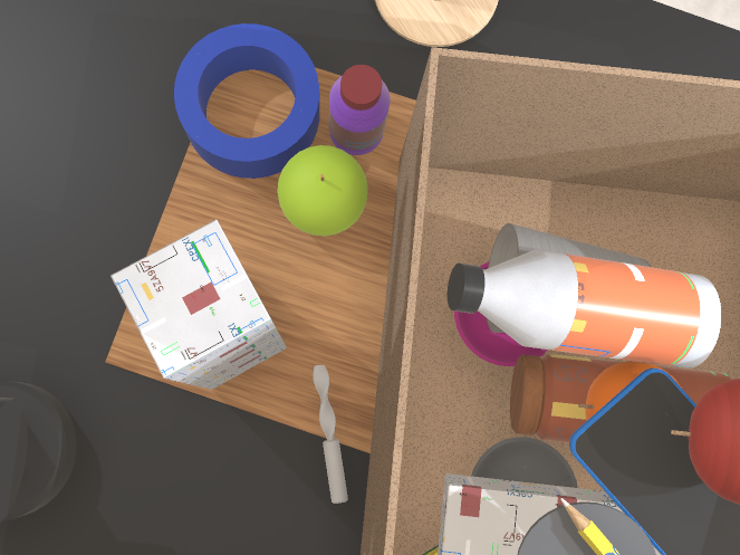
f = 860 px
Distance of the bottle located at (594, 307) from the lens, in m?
0.524 m
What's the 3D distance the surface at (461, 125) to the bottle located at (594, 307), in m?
0.163 m
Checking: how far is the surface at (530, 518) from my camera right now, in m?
0.578 m
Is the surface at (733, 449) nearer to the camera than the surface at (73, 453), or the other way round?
The surface at (733, 449)
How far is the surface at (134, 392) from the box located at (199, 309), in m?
0.226 m
